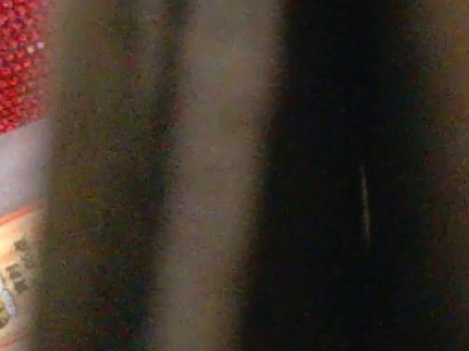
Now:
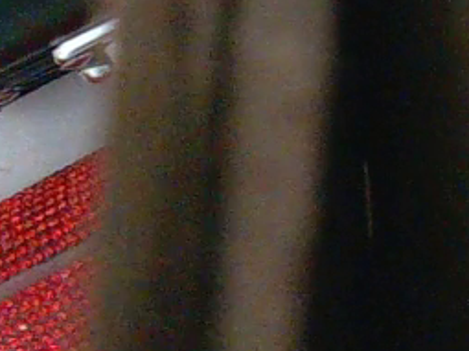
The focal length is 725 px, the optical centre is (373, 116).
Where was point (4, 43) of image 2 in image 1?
out of view
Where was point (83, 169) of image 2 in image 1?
out of view
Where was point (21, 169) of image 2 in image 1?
out of view
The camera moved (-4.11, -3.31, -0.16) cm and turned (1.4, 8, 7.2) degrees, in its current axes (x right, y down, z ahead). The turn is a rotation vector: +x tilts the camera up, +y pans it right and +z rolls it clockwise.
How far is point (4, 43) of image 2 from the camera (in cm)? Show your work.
In image 1: out of view, so can't triangulate
Estimated depth ~ 9.9 cm
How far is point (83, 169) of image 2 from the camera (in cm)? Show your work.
In image 1: out of view, so can't triangulate
Estimated depth ~ 13.2 cm
